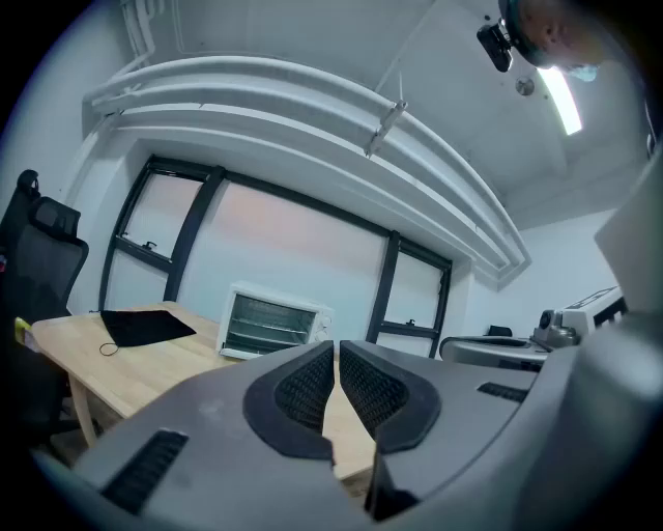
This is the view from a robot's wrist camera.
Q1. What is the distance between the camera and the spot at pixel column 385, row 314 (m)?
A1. 1.342 metres

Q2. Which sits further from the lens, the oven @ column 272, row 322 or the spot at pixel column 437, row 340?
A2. the spot at pixel column 437, row 340

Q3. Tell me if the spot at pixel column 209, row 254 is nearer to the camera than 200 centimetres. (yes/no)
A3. yes

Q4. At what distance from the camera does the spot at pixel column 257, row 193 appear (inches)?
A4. 45.8 inches

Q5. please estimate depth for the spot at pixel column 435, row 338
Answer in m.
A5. 1.469 metres

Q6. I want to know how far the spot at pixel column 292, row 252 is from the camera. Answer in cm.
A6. 121.0 centimetres

